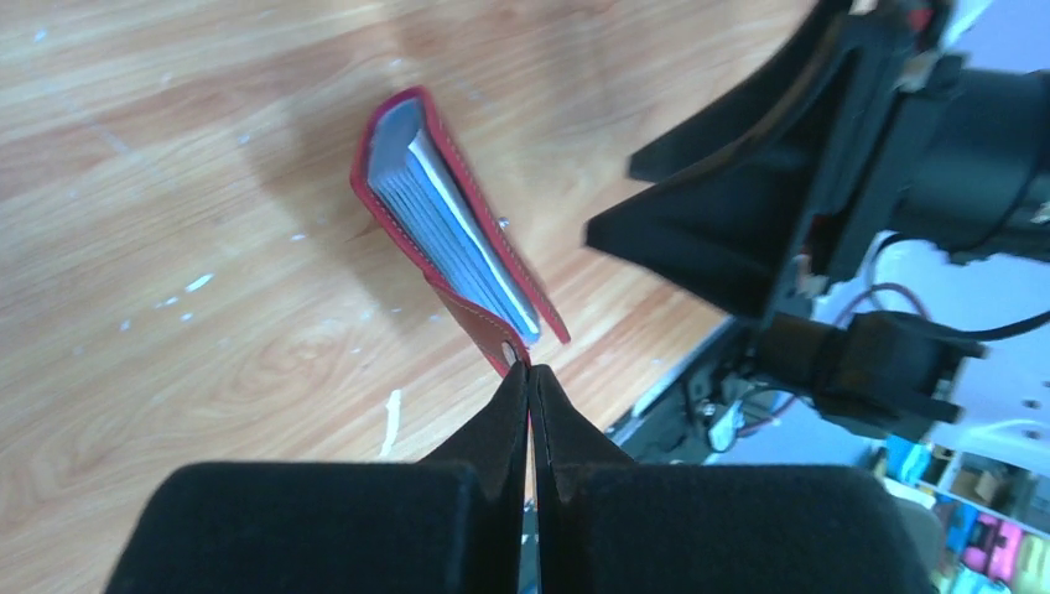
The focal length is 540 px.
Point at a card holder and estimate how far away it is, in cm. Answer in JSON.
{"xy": [414, 182], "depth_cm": 17.6}
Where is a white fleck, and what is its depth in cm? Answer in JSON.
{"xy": [395, 395], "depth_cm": 25.7}
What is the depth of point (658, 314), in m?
0.38
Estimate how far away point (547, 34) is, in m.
0.26
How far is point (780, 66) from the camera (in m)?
0.21
